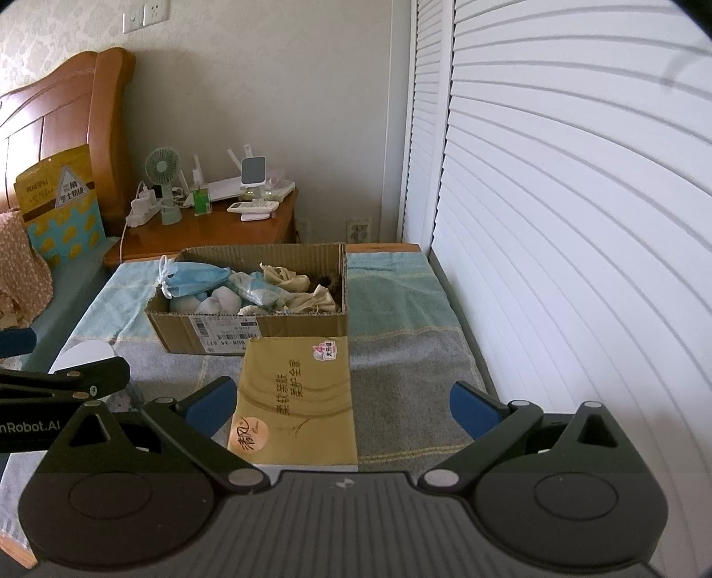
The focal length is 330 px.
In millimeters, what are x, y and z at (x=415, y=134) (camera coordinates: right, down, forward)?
(194, -459, 797)

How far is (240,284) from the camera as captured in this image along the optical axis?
37.6 centimetres

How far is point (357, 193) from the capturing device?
1047 millimetres

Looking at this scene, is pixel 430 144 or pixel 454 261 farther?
pixel 430 144

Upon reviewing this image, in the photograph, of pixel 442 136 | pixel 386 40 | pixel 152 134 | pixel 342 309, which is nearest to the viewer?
pixel 342 309

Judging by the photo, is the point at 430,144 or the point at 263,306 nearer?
the point at 263,306

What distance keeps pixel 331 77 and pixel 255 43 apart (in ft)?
0.854

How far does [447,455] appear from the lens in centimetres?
26.7

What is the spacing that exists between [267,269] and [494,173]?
0.302 meters

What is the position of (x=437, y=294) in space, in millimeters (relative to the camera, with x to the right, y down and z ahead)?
(131, -15, 456)

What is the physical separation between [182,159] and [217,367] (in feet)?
2.888

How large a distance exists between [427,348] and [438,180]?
12.10 inches

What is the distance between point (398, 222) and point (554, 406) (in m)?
0.920

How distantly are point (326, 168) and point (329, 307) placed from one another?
2.443ft

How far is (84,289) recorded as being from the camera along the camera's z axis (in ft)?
2.095

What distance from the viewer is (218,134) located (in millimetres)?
890

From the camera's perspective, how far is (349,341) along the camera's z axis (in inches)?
15.34

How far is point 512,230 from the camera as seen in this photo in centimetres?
29.8

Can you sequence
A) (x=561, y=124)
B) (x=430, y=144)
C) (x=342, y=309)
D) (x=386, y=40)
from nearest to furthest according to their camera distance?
(x=561, y=124) < (x=342, y=309) < (x=430, y=144) < (x=386, y=40)

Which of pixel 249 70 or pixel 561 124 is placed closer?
pixel 561 124

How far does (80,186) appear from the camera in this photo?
674 millimetres

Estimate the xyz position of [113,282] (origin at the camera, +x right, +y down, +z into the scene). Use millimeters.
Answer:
(-415, -40, 492)

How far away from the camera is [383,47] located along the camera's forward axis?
0.751 meters
